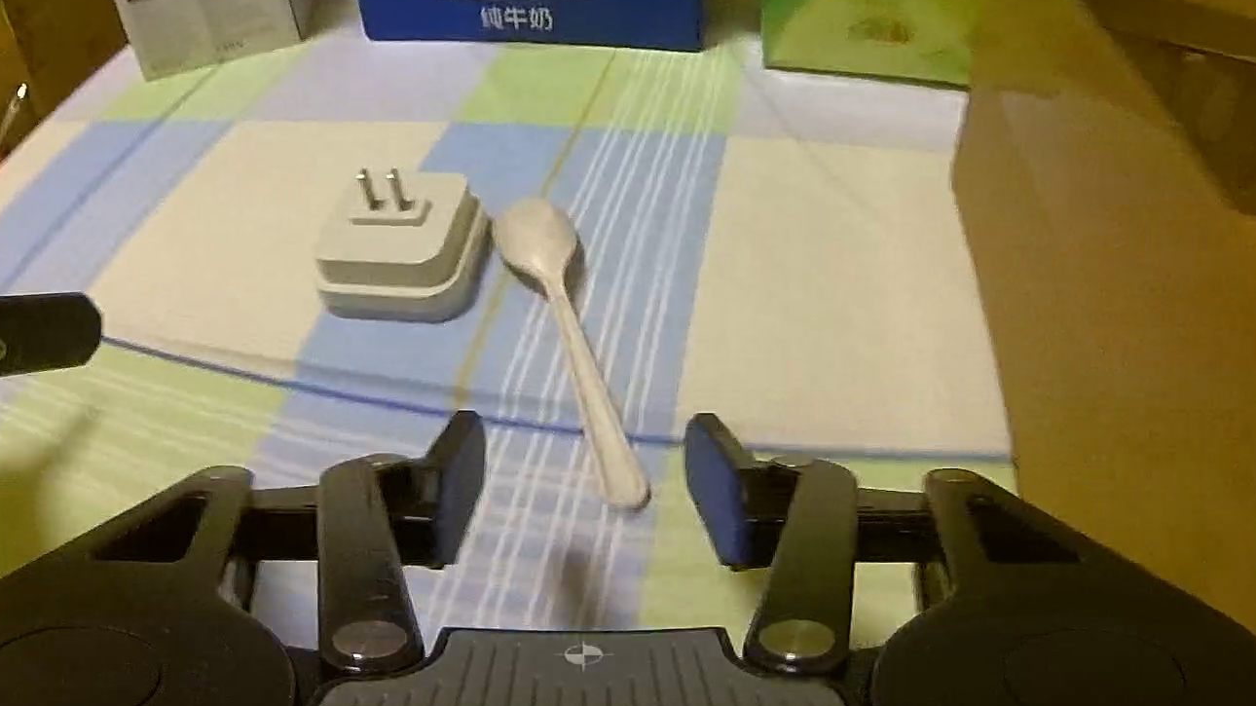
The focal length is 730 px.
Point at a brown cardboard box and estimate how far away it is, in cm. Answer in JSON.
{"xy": [1160, 164], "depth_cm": 12.2}
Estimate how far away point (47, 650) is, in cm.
4.4
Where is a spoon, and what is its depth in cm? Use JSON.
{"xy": [537, 242], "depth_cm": 28.2}
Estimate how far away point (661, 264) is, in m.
0.29
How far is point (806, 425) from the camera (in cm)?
22.7
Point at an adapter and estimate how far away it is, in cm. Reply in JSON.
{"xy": [397, 251], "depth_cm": 26.6}
